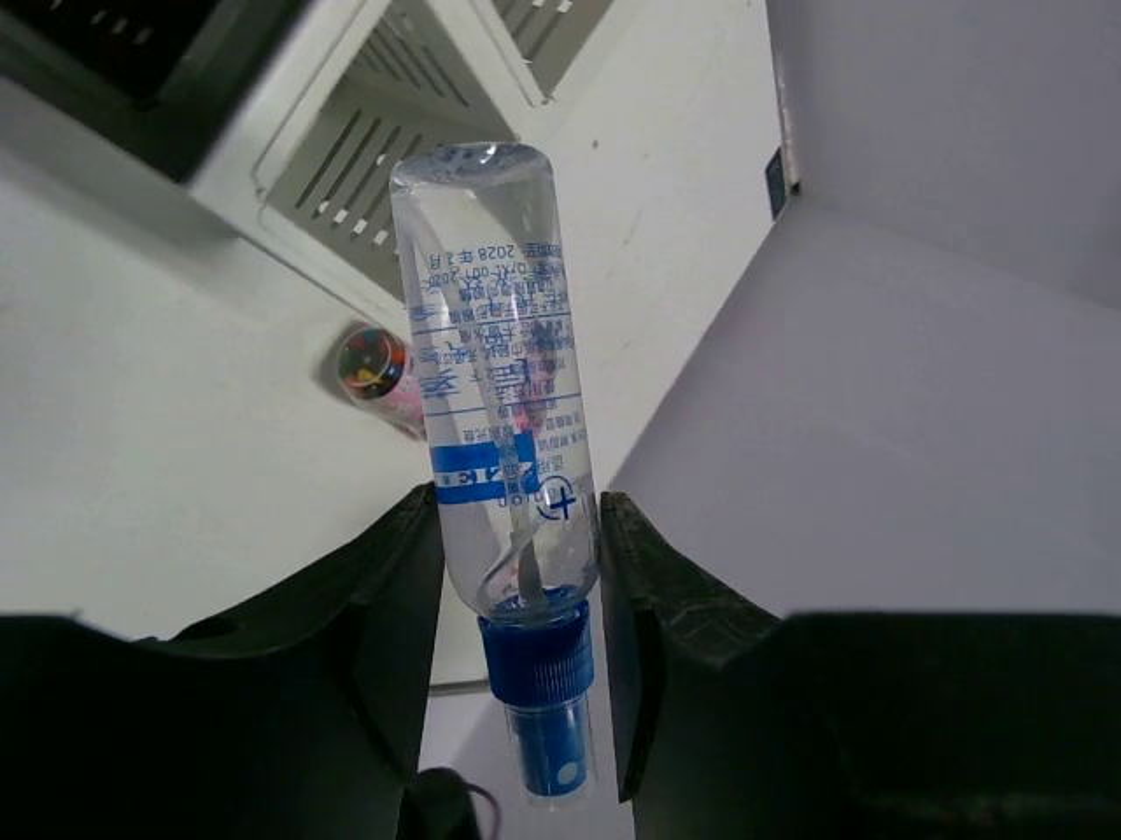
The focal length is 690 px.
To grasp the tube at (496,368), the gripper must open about 3.1 cm.
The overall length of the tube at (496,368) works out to 13.0 cm.
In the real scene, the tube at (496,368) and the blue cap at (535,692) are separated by 6.4 cm, point to point.
